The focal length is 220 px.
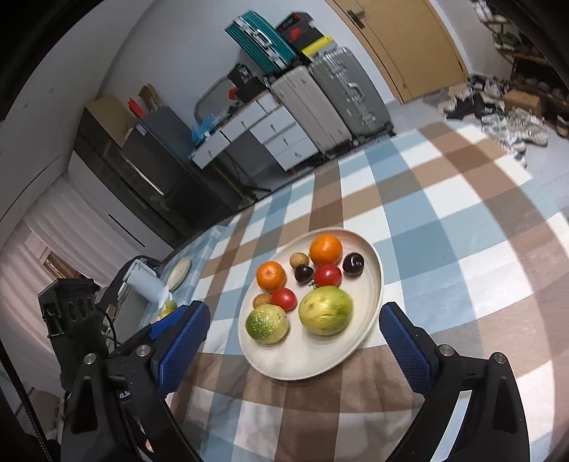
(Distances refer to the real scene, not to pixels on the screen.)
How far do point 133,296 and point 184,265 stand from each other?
0.52 m

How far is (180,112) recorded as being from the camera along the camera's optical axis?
1969 mm

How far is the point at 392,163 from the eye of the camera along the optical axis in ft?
1.13

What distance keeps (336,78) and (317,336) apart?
1739 millimetres

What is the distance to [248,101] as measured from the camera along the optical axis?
1.53 m

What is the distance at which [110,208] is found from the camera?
7.677 ft

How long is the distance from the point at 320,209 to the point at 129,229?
11.011 ft

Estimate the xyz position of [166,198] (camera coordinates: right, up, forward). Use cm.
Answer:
(-148.2, 54.6, 217.2)

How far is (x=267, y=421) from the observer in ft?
0.59

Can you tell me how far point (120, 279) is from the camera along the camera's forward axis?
57.62 inches

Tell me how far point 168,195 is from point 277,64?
177.9 cm

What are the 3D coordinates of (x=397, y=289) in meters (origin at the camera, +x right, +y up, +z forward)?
(0.106, -0.045, 0.203)

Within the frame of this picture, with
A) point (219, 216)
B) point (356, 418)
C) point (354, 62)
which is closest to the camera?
point (356, 418)

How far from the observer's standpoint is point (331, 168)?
47.2cm

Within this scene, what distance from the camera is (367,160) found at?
406 mm

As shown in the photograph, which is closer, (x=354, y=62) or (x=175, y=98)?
(x=354, y=62)

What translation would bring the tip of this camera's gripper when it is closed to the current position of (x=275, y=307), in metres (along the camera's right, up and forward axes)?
(-0.023, -0.036, 0.116)

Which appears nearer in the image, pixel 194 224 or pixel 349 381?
pixel 349 381

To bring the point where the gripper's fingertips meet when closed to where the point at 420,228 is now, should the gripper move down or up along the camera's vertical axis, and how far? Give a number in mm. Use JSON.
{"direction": "up", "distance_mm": 56}

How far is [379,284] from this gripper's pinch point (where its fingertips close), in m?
0.11

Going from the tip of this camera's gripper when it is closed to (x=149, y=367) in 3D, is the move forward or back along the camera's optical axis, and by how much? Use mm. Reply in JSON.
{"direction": "back", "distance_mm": 73}

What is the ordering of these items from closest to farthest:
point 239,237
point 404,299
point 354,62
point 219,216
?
point 404,299
point 239,237
point 354,62
point 219,216

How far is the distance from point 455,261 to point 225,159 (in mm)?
2356

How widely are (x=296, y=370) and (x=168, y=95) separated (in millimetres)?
2896

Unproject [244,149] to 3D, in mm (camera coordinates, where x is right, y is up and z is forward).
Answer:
(-563, 1077, 2240)

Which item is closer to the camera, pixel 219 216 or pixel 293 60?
pixel 293 60

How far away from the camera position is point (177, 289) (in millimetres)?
861
